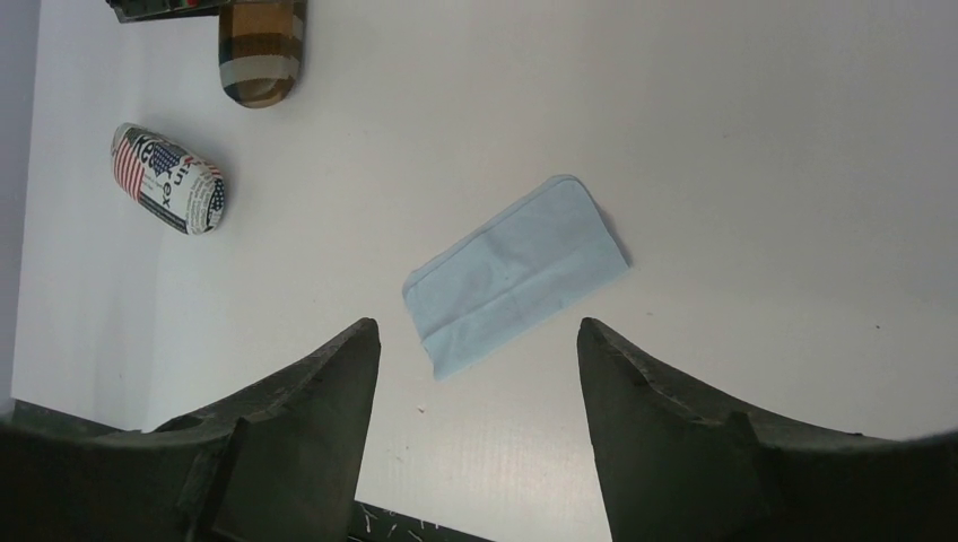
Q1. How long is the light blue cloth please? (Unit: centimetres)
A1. approx. 13.3 centimetres

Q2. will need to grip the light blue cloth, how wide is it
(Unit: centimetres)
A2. approx. 6.7 centimetres

